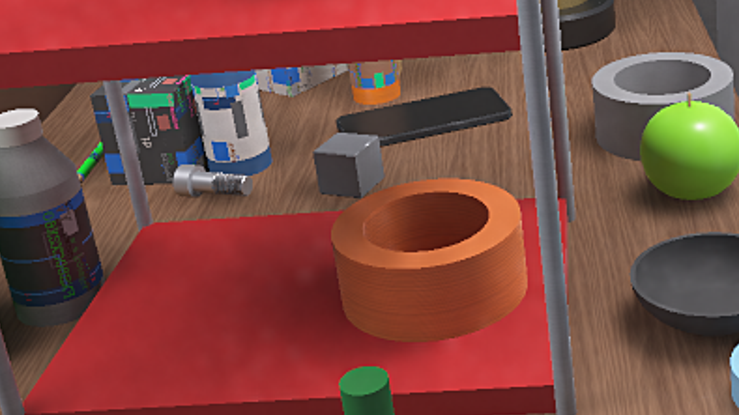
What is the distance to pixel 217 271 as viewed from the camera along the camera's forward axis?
0.819m

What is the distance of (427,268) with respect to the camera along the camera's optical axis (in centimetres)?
68.4

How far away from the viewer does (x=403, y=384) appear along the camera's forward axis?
26.48 inches

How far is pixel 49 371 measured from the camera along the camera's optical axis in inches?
29.23

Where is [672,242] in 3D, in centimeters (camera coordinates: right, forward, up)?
(18.7, 74.5, -2.2)

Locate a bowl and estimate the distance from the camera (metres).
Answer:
[713,281], 0.739 metres

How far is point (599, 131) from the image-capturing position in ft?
3.094

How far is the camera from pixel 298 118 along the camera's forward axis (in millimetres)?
1091

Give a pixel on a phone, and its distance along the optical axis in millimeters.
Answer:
[429, 116], 1031 millimeters

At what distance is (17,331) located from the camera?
0.826 metres

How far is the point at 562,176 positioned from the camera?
83.0 cm
